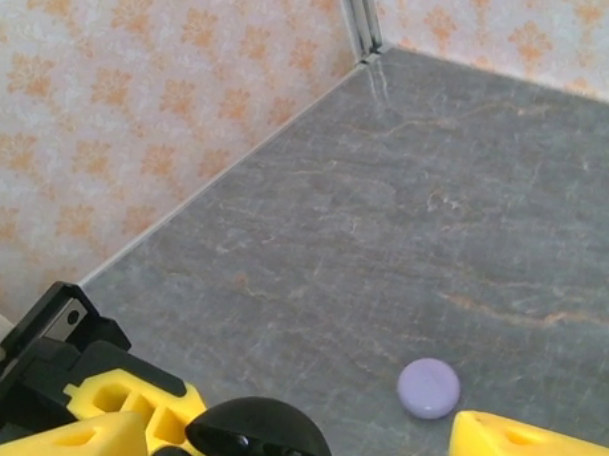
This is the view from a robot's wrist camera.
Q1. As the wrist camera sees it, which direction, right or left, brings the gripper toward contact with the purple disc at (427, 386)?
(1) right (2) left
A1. 1

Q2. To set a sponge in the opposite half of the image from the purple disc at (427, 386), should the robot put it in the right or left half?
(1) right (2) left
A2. 2

